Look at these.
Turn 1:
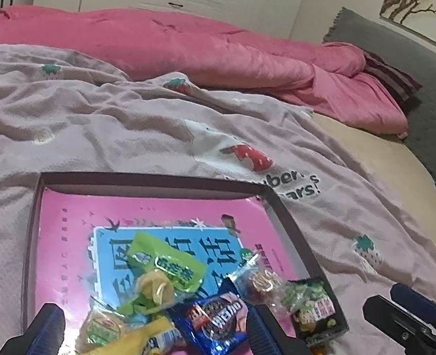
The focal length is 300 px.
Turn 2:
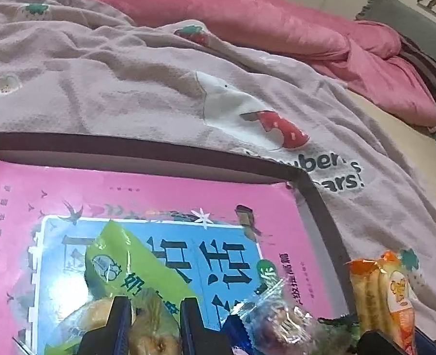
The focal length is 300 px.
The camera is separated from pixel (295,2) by 124 cm.
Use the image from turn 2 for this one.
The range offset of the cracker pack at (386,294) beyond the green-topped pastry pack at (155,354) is 4 cm.
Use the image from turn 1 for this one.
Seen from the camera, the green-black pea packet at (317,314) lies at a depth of 27 cm.
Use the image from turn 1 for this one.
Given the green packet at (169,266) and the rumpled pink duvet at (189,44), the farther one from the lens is the rumpled pink duvet.
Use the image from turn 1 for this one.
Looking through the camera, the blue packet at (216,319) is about 22 cm away.
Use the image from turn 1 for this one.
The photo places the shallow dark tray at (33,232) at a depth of 23 cm.
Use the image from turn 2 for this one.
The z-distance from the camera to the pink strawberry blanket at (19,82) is 26 cm.
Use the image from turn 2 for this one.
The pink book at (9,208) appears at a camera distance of 17 cm.
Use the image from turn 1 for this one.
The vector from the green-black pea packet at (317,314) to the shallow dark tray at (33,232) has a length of 29 cm.
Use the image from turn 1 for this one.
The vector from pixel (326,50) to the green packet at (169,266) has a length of 157 cm.
